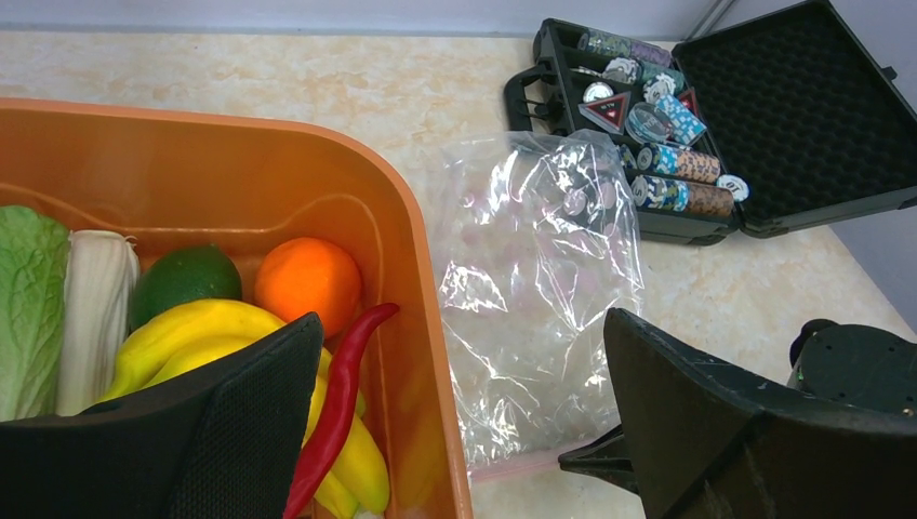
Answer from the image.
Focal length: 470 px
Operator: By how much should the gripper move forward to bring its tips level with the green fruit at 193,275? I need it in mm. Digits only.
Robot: 106
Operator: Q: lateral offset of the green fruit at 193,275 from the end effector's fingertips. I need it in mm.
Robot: 179 to the left
